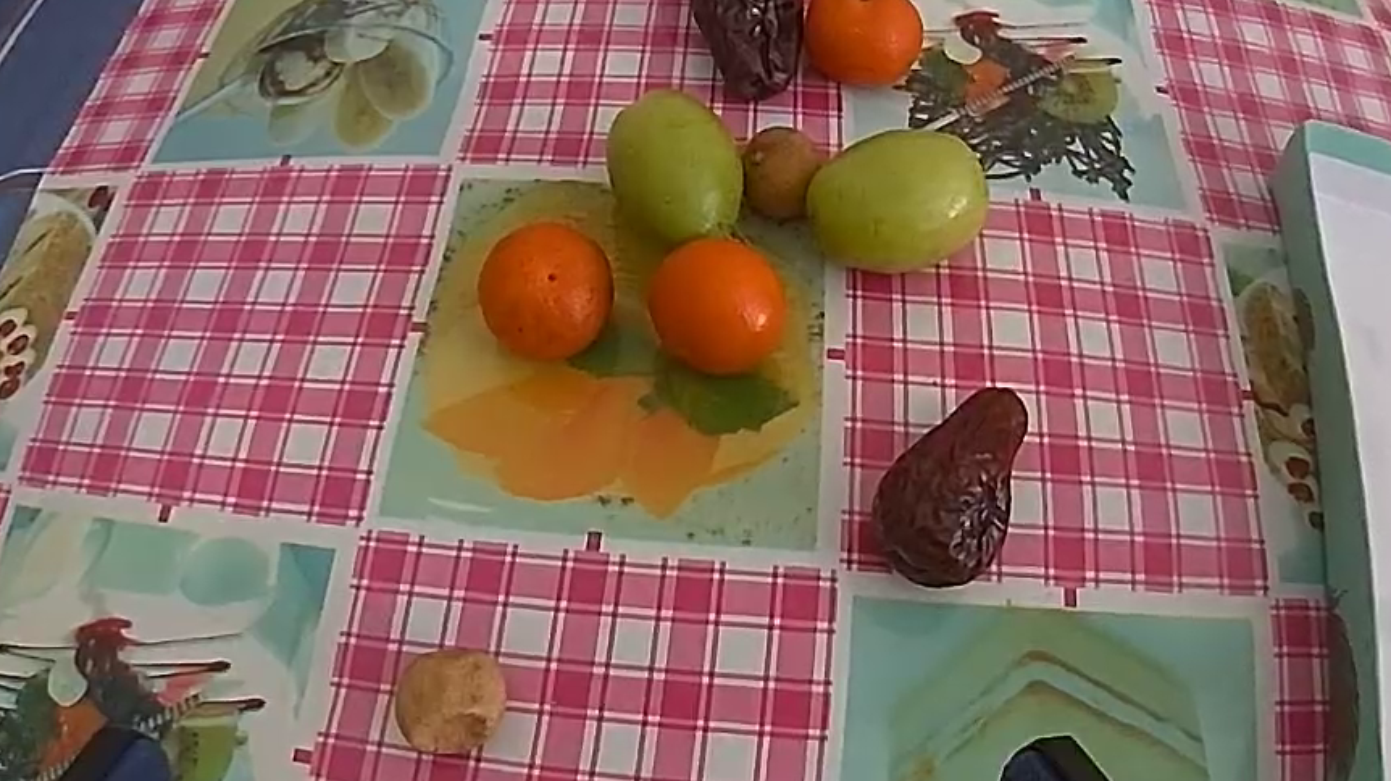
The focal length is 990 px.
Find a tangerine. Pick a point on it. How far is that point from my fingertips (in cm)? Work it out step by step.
Where the fingertips would meet: pixel (575, 702), depth ≈ 13.1 cm
Tangerine: pixel (546, 281), depth ≈ 25.2 cm
Forward = object depth - fingertip depth = 25.2 - 13.1 = 12.1 cm
Right of the fingertips ≈ -0.8 cm
Down from the fingertips ≈ -7.7 cm
Distance = √(forward² + right² + down²) = √(12.1² + (-0.8)² + (-7.7)²) = 14.4 cm
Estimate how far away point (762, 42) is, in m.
0.296
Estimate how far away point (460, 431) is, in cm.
26.8
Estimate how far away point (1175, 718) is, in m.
0.209
